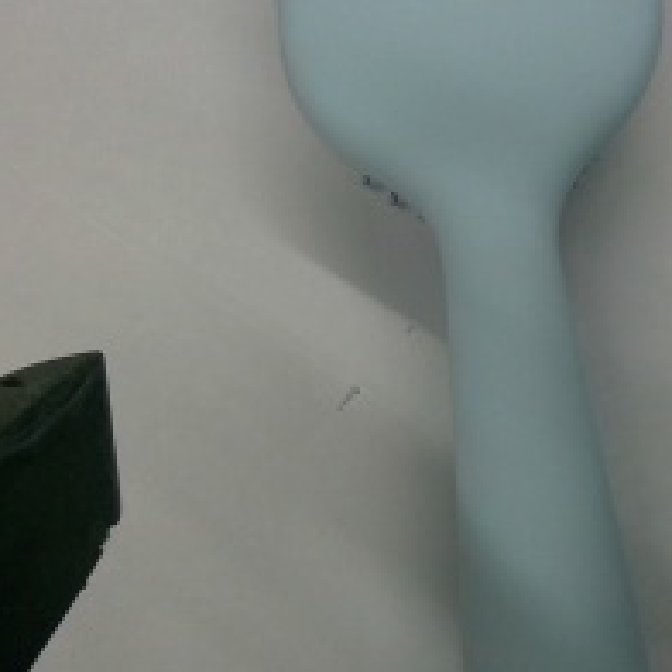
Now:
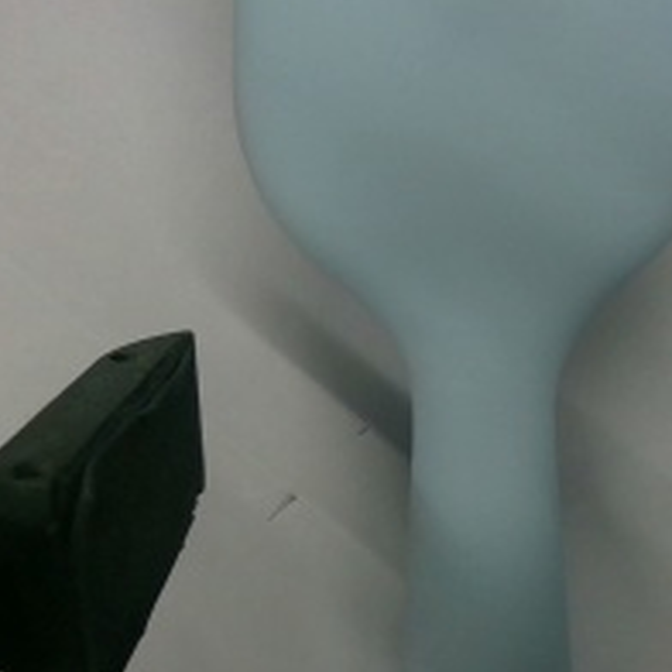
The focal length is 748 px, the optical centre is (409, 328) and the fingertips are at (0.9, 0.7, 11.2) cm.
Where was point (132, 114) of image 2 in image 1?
[205, 112]
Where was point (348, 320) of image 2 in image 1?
[389, 239]
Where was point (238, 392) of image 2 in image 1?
[301, 310]
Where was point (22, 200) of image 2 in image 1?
[123, 187]
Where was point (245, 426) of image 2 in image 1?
[311, 337]
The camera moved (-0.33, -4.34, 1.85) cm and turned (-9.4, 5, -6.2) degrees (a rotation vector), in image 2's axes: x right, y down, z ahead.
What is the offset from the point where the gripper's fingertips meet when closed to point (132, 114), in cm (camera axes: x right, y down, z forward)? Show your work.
Same point in image 1: (205, 112)
Lens distortion: small
With the camera's turn undone = (205, 112) rotated by (9.4, -5, 6.2) degrees = (151, -64)
Shift in y = -64 - 114 = -178 px
Pixels from centre = -64 - 328 = -392 px
Depth = (focal length * move down - pixels from centre * move ahead) / shift = (748 * (-4.34) - (-392) * 1.85) / (-178) = (-3246.32 - (-725.2)) / (-178) = -2521.12 / (-178) = 14.2 cm
Right of the camera = (x - centre x) * depth / focal length = (132 - 409) * 14.2 / 748 = -5.3 cm
Down from the camera = (y - centre y) * depth / focal length = (114 - 328) * 14.2 / 748 = -4.1 cm
From the fingertips = (right, down, depth) - fingertips = (-5.3, -4.1, 14.2) - (0.9, 0.7, 11.2) = (-6.2, -4.8, 3.0) cm
Between the fingers? no
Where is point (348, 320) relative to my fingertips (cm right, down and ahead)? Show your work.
Same point in image 1: (389, 239)
Lens distortion: small
With the camera's turn undone = (389, 239) rotated by (9.4, -5, 6.2) degrees = (339, 105)
Shift in y = 105 - 320 = -215 px
Pixels from centre = 105 - 328 = -223 px
Depth = (focal length * move down - pixels from centre * move ahead) / shift = (748 * (-4.34) - (-223) * 1.85) / (-215) = (-3246.32 - (-412.55)) / (-215) = -2833.77 / (-215) = 13.2 cm
Right of the camera = (x - centre x) * depth / focal length = (348 - 409) * 13.2 / 748 = -1.1 cm
Down from the camera = (y - centre y) * depth / focal length = (320 - 328) * 13.2 / 748 = -0.1 cm
From the fingertips = (right, down, depth) - fingertips = (-1.1, -0.1, 13.2) - (0.9, 0.7, 11.2) = (-2.0, -0.8, 2.0) cm
Between the fingers? no
